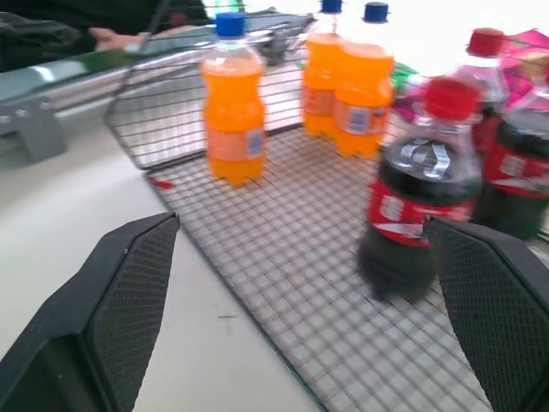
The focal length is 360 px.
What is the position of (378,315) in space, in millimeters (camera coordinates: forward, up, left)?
(269, -81, -77)

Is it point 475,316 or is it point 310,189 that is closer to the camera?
point 475,316

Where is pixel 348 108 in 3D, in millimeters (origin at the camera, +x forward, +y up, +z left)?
(391, 106, -80)

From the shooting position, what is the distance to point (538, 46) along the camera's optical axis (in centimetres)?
44.5

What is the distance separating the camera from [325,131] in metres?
0.450

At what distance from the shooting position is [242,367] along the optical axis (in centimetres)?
23.4

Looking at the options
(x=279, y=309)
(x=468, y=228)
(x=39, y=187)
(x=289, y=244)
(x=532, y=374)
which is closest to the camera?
(x=532, y=374)

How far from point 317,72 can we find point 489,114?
0.198 metres

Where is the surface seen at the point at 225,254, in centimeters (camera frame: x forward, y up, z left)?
(30.9, -4.1, 4.2)

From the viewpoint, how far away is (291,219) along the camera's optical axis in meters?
0.348

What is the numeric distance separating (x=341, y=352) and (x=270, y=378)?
2.03 inches

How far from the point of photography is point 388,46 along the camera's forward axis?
0.358 meters

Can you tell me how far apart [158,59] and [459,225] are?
498mm

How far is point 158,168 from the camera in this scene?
1.327ft

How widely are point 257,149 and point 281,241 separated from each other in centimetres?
9.8

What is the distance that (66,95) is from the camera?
0.408 meters

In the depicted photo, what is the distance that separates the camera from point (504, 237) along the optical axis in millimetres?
76

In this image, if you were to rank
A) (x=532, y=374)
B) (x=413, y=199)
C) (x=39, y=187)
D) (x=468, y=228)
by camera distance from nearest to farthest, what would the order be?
(x=532, y=374)
(x=468, y=228)
(x=413, y=199)
(x=39, y=187)

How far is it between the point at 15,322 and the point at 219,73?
246 millimetres

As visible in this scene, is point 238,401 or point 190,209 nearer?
point 238,401

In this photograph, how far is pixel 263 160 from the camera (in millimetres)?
382

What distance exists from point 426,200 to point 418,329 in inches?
4.12
